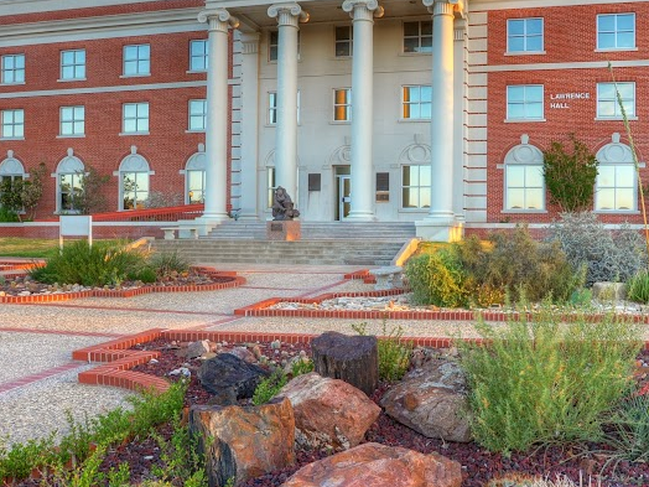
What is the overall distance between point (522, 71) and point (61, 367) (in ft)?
77.4

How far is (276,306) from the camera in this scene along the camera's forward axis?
35.1ft

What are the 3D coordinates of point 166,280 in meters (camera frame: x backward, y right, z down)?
(-14.42, -3.01, 0.74)

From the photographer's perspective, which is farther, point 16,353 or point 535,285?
point 535,285

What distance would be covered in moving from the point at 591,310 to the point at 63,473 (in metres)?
4.97

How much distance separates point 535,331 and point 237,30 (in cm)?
2783

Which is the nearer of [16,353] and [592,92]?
[16,353]

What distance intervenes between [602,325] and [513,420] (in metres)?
1.00

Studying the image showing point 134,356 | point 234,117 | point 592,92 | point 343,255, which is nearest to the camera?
point 134,356

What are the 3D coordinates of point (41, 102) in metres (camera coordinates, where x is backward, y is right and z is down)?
(-35.94, -12.95, -6.52)

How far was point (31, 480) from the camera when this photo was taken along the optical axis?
165 inches

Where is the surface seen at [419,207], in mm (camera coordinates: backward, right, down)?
(-28190, 3830, -1438)

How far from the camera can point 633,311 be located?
9.22 m

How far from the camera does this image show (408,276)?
37.5ft

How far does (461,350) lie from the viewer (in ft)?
15.8

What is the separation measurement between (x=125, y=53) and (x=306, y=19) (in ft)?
33.9

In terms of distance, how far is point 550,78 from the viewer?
87.6 ft

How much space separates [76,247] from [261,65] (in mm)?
17905

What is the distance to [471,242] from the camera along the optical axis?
1174 cm

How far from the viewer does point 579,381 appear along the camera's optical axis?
410 centimetres

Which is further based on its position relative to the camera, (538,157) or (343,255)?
(538,157)

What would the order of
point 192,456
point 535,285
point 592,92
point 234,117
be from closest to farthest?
point 192,456 → point 535,285 → point 592,92 → point 234,117

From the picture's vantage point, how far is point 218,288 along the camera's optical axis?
1425cm
